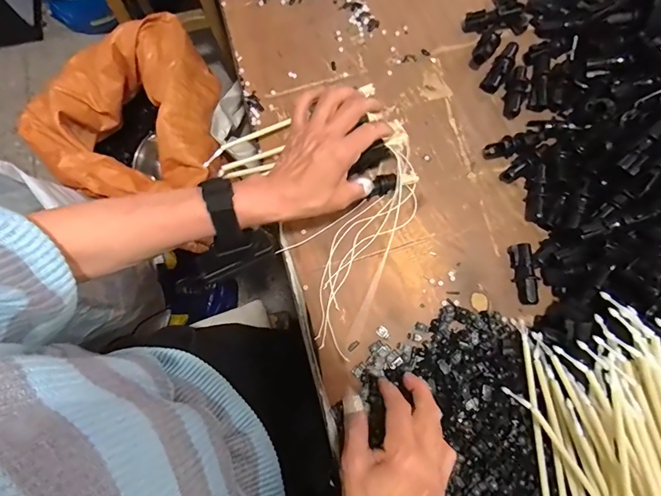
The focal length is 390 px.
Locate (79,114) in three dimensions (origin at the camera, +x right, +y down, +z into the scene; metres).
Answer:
(-0.476, -0.253, 0.733)

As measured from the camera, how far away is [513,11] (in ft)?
1.568

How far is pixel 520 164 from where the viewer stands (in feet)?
1.463

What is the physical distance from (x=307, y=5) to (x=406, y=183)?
28.7 centimetres

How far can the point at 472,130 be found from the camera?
18.82 inches

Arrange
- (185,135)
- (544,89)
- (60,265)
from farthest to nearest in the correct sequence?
(185,135) > (544,89) > (60,265)

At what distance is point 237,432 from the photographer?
0.360m

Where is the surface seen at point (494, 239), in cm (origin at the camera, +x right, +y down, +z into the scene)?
(18.9, -1.0, 44.4)

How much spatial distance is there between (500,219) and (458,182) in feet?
0.214

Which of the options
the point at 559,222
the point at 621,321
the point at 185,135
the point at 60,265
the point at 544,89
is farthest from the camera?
the point at 185,135

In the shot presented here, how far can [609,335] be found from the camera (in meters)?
0.342

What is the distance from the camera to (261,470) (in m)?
0.358

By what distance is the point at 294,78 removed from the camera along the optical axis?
1.614ft

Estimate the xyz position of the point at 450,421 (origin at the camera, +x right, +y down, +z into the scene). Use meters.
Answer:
(0.119, 0.172, 0.382)

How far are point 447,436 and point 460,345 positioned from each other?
0.090 metres

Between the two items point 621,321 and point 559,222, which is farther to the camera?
point 559,222

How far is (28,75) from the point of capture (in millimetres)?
1268

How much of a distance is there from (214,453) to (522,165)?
1.392 feet

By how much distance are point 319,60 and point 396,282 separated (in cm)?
29.9

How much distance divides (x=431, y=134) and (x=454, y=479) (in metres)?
0.377

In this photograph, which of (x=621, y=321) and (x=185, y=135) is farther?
(x=185, y=135)

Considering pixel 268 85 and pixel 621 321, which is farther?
pixel 268 85

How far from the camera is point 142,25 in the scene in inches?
27.05
